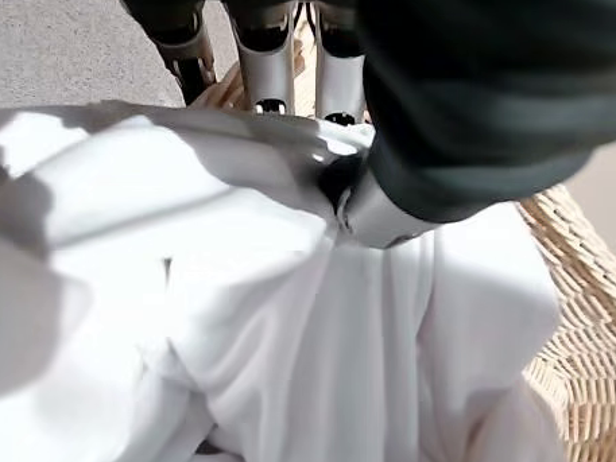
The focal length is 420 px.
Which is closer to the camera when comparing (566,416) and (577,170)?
(577,170)

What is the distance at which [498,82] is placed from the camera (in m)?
0.059

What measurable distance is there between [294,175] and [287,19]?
5.5 centimetres

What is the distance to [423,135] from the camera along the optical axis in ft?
0.238

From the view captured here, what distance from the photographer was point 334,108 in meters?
0.165

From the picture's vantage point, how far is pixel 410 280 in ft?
0.425

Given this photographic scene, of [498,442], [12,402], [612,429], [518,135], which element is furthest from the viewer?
[612,429]

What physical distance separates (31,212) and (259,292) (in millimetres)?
68

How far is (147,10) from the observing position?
108 millimetres

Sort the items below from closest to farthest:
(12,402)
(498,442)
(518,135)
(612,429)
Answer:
(518,135) → (12,402) → (498,442) → (612,429)

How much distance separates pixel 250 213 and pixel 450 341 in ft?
0.249

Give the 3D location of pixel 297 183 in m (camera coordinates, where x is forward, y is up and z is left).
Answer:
(0.124, 0.014, 0.003)

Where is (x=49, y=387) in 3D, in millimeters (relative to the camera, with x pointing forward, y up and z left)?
(108, -42, 70)

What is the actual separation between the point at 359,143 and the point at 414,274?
0.048m

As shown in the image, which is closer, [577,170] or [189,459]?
[577,170]

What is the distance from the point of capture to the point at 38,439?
0.334 ft

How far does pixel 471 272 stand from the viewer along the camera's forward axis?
0.137m

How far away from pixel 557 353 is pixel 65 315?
35.3 cm

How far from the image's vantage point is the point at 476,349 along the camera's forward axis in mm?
137

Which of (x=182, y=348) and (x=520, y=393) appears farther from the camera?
(x=520, y=393)

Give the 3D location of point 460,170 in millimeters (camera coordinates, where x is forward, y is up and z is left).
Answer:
(76, 10, -26)

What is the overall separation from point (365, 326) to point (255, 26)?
0.101 meters

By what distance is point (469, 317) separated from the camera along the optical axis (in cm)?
13.6
